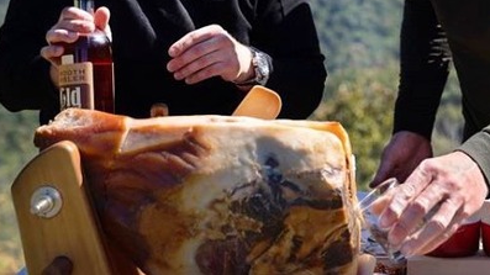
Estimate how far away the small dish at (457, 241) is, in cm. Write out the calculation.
Opposite edges: (435, 257), (478, 219)
True size: about 11.2 cm
Apparent size = sqrt((478 - 435)^2 + (257 - 219)^2) = 57 px
Focal length: about 1130 px
Distance = focal length * true size / apparent size = 1130 * 11.2 / 57 = 222.0 cm
